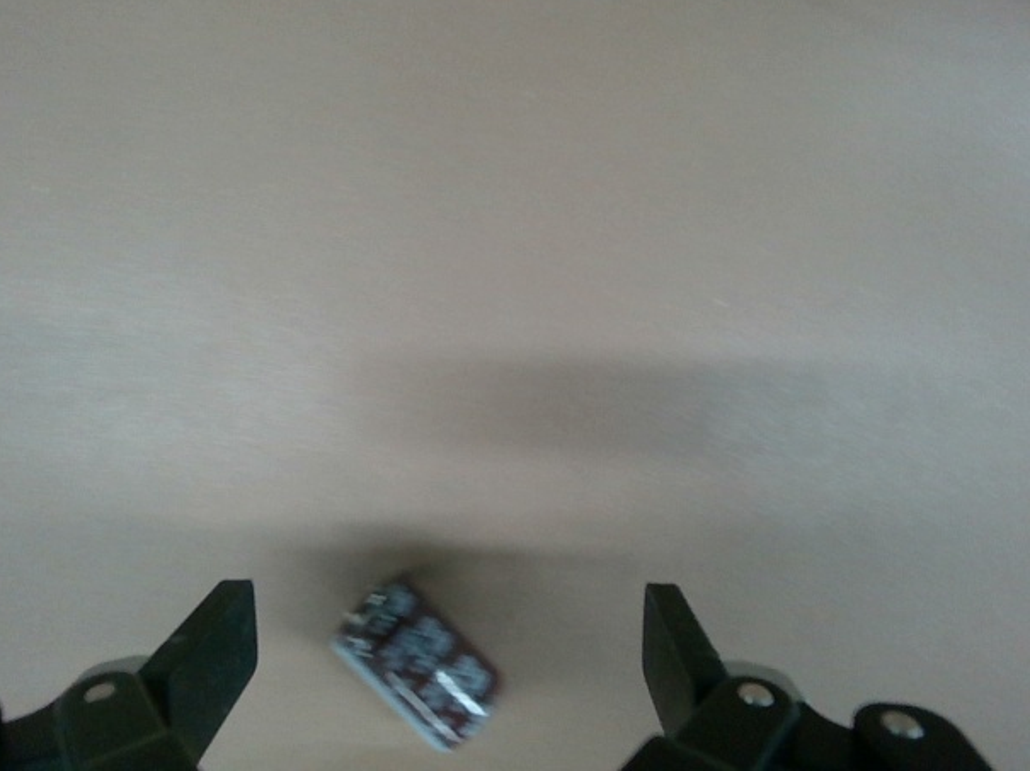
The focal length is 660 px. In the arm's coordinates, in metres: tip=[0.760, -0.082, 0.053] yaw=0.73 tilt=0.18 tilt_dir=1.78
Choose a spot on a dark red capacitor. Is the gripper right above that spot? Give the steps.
Dark red capacitor: pixel (416, 666)
Spot straight below the gripper: (445, 567)
Offset right in the image ≈ -0.009 m
Offset up in the image ≈ -0.022 m
Image right, in the arm's axes = (cos(yaw), sin(yaw)) = (cos(0.73), sin(0.73)) = (0.745, 0.667)
Image up, in the arm's axes = (-sin(yaw), cos(yaw)) = (-0.667, 0.745)
Move = offset right * image right + offset up * image up = -0.009 * (0.745, 0.667) + (-0.022) * (-0.667, 0.745) = (0.008, -0.022) m
New position = tip + move = (0.760, -0.082) + (0.008, -0.022) = (0.768, -0.104) m
Distance to move = sqrt(0.008^2 + (-0.022)^2) = 0.023 m
Lined up (within 0.02 m)? 0.023 >= 0.02, so no
